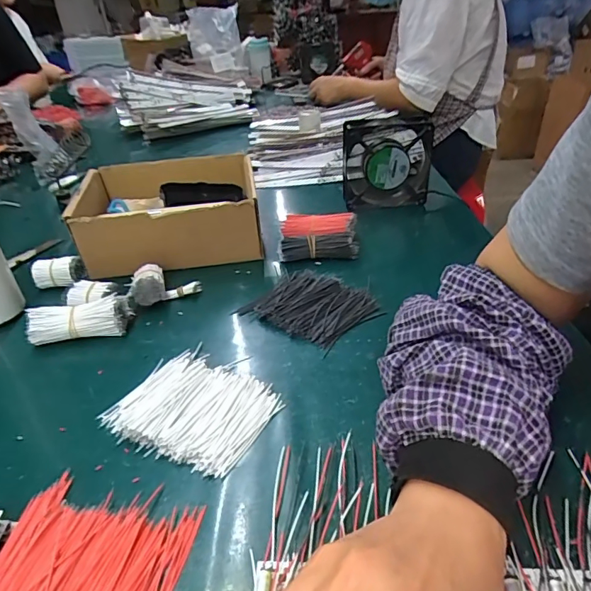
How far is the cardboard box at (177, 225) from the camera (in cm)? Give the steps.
Opposite edges: (65, 223), (257, 200)
Physical size ≈ 25.7 cm
Size in the image = √((257 − 65)² + (223 − 200)²) = 193 px
Focal length ≈ 450 px
Distance = focal length × physical size / size in the image = 450 × 25.7 / 193 = 59.9 cm
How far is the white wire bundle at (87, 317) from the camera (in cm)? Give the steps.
Opposite edges: (26, 326), (135, 313)
Physical size ≈ 11.1 cm
Size in the image = √((135 − 26)² + (326 − 313)²) = 110 px
Distance = focal length × physical size / size in the image = 450 × 11.1 / 110 = 45.4 cm
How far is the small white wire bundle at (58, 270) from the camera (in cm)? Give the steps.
Opposite edges: (31, 276), (85, 269)
Physical size ≈ 6.4 cm
Size in the image = √((85 − 31)² + (276 − 269)²) = 54 px
Distance = focal length × physical size / size in the image = 450 × 6.4 / 54 = 53.3 cm
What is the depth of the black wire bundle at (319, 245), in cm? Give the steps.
Opposite edges: (280, 251), (359, 245)
Physical size ≈ 9.9 cm
Size in the image = √((359 − 280)² + (251 − 245)²) = 79 px
Distance = focal length × physical size / size in the image = 450 × 9.9 / 79 = 56.4 cm
